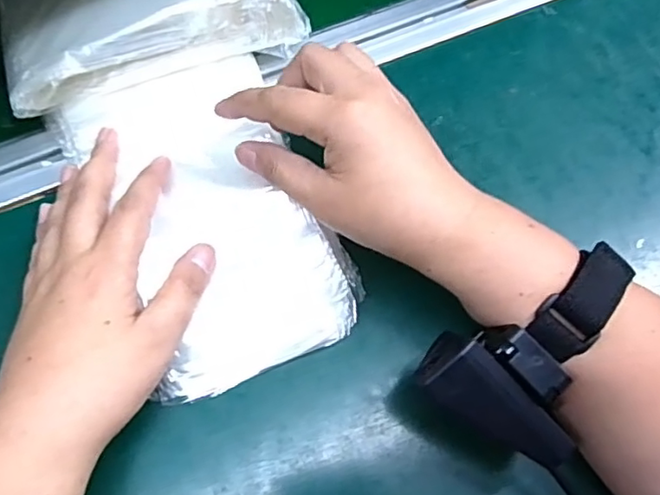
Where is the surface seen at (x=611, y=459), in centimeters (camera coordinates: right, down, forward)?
(12.9, 9.7, 26.4)

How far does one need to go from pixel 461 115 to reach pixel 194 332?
21.6 centimetres

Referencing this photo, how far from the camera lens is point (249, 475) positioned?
0.920ft

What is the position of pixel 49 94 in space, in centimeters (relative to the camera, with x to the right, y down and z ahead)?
(-15.5, -8.5, 31.8)

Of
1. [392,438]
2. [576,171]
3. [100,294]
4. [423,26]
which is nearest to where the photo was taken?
[100,294]

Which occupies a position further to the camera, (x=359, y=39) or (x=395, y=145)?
(x=359, y=39)

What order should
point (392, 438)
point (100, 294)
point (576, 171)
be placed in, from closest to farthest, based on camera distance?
1. point (100, 294)
2. point (392, 438)
3. point (576, 171)

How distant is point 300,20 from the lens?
346 millimetres

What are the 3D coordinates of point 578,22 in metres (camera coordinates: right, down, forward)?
(0.177, -0.161, 0.411)

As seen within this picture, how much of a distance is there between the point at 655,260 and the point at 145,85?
12.72 inches

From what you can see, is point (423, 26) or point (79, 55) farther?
point (423, 26)

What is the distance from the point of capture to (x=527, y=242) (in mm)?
267

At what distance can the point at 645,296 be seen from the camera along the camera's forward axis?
0.267 meters

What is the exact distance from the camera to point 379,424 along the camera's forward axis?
0.963 feet

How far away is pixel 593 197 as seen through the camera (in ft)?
1.159

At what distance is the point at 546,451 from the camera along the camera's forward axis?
0.247m

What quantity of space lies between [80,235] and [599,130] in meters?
0.322

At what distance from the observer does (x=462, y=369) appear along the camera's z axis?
246mm

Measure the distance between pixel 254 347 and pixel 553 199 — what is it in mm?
201

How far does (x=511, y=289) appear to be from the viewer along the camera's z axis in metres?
0.260

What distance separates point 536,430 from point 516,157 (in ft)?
0.592

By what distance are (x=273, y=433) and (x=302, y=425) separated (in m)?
0.015

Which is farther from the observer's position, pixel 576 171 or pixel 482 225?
pixel 576 171
